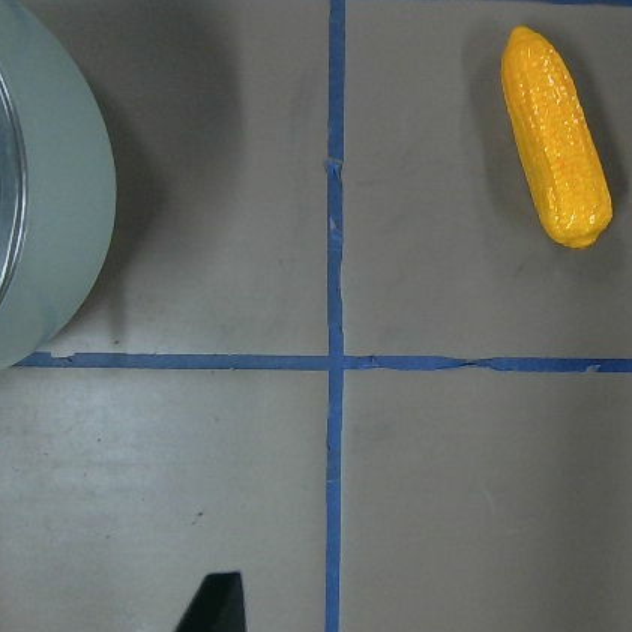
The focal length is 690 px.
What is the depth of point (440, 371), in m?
0.477
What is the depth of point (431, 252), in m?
0.463
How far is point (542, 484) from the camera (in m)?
0.494
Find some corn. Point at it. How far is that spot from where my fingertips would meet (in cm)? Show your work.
Where the fingertips would meet: at (452, 590), depth ~ 16.0 cm
Corn: at (554, 143), depth ~ 41.7 cm
Forward = object depth - fingertip depth = 41.7 - 16.0 = 25.7 cm
Right of the fingertips ~ 7.9 cm
Down from the fingertips ~ -17.2 cm
Total distance = sqrt(forward**2 + right**2 + down**2) = sqrt(25.7**2 + 7.9**2 + (-17.2)**2) = 31.9 cm
